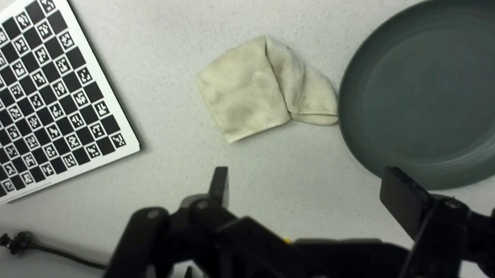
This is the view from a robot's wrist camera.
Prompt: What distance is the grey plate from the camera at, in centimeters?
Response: Seen from the camera, the grey plate lies at a depth of 39.7cm.

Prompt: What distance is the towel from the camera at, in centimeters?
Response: Seen from the camera, the towel lies at a depth of 40.6cm.

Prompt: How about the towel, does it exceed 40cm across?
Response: Nope.

